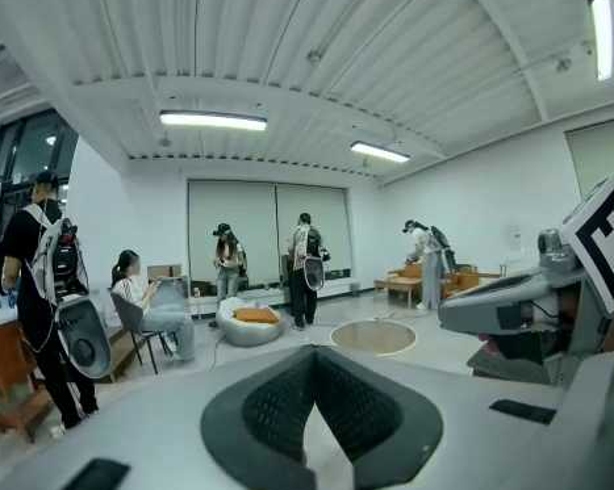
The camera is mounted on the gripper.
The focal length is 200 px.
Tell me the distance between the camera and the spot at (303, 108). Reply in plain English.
From the viewpoint of this photo, the spot at (303, 108) is 2.06 m away.

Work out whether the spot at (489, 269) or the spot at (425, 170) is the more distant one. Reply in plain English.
Of the spot at (489, 269) and the spot at (425, 170), the one with the larger depth is the spot at (425, 170).

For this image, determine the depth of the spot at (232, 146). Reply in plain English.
The range from the camera to the spot at (232, 146) is 3.06 m.

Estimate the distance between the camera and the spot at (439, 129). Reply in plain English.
In this image, the depth of the spot at (439, 129) is roughly 2.62 m.

